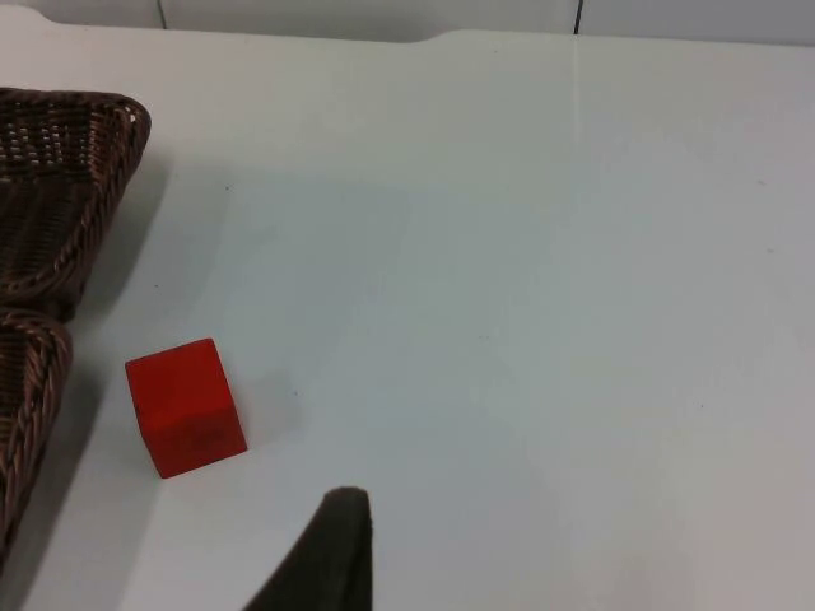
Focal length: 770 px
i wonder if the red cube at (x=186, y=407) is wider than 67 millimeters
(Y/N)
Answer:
N
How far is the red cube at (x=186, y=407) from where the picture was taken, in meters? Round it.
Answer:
It's roughly 0.40 meters from the lens.
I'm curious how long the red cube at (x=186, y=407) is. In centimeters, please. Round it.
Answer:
It measures roughly 7 centimeters.
